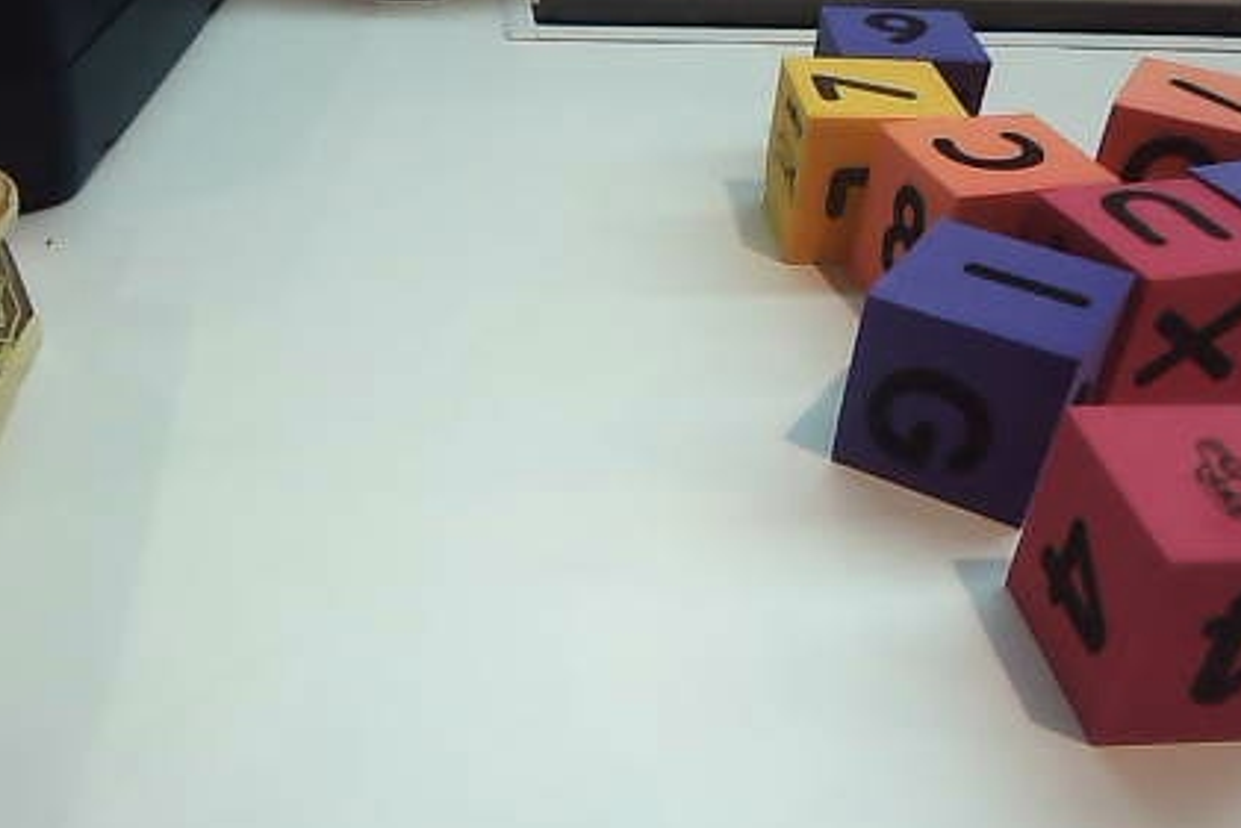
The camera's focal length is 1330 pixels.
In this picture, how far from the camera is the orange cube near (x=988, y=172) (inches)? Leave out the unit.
14.9
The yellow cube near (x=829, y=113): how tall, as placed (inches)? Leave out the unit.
2.0
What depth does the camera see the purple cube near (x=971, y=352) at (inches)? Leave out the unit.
12.4
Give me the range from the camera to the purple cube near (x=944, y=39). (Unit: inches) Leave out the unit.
18.4
